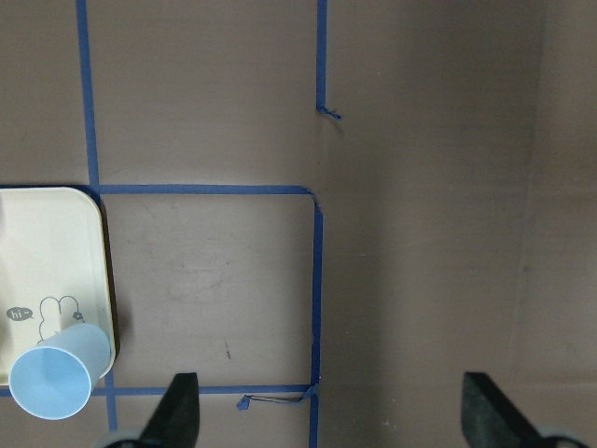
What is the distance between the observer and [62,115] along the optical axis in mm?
447

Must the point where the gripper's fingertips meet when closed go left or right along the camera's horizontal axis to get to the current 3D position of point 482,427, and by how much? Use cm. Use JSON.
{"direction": "right", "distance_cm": 4.2}

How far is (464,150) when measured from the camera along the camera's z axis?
47.8 centimetres

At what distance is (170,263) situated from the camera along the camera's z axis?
1.583 ft

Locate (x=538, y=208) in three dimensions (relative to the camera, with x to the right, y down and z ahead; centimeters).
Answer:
(27.2, -2.0, 49.5)

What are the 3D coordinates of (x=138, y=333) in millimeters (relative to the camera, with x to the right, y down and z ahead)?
(-186, 124, 496)

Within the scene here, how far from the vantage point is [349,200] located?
0.48m

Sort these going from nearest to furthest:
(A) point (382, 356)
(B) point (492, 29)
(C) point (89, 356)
(C) point (89, 356)
(B) point (492, 29)
(A) point (382, 356)

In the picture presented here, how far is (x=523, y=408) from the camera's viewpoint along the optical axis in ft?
1.78

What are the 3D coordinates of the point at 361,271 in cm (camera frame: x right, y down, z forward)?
(7.0, 5.2, 49.7)

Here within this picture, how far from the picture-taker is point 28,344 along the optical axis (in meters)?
0.49

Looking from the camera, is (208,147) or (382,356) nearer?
(208,147)

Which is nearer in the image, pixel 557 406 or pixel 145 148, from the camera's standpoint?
pixel 145 148

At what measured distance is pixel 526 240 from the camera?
19.74 inches

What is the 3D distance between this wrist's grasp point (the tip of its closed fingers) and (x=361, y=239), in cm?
33.7

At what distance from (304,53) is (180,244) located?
24.4 centimetres

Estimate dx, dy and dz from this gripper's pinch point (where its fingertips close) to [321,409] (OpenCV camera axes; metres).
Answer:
(0.012, 0.166, 0.366)

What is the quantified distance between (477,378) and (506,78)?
422mm

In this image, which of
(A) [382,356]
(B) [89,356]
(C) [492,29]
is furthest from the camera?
(A) [382,356]

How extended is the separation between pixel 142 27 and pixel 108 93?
2.96 inches

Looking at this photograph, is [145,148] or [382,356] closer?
[145,148]

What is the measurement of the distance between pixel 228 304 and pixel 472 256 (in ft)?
0.94

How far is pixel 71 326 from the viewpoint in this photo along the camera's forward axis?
1.574ft

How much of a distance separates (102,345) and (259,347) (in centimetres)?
17.1

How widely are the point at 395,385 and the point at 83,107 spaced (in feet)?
1.54

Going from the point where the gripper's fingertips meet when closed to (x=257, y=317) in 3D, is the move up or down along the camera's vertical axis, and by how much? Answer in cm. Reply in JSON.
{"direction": "down", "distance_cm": 4.9}

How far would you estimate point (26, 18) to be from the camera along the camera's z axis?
0.43 metres
